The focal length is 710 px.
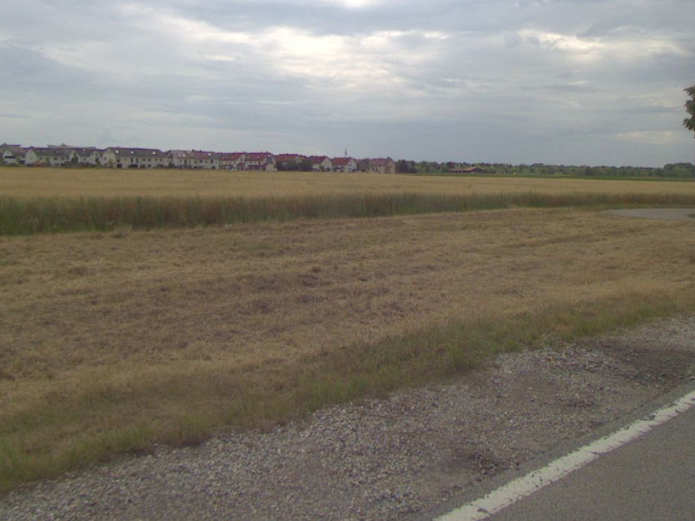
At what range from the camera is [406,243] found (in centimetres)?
1671

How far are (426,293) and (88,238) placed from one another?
29.0ft

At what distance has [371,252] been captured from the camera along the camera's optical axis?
15.0 meters

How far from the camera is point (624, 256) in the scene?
15667 millimetres

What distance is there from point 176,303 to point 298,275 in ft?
9.29

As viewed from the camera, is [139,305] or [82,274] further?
[82,274]

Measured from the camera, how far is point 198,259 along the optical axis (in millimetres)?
13365

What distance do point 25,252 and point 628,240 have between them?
14.7 meters

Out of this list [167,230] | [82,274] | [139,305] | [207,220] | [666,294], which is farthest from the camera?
[207,220]

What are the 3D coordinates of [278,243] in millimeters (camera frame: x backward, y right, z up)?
(-16172, -1558, 374)

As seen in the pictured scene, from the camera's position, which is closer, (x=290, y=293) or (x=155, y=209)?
(x=290, y=293)

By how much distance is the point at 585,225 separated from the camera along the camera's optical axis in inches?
954

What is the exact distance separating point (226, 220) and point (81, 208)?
176 inches

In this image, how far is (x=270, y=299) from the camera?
882 centimetres

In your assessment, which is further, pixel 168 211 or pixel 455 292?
pixel 168 211

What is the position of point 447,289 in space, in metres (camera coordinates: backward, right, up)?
(-10.24, 1.41, -0.39)

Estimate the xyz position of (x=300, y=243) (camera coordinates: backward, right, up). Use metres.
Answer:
(-16.27, -1.08, 0.37)

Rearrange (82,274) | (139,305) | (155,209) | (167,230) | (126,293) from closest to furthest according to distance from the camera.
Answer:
(139,305)
(126,293)
(82,274)
(167,230)
(155,209)

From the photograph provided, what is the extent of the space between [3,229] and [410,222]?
12289 mm

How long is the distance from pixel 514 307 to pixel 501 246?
8.25 m

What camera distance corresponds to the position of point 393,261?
1344 cm

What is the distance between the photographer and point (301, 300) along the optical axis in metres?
9.16

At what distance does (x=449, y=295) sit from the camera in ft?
32.7
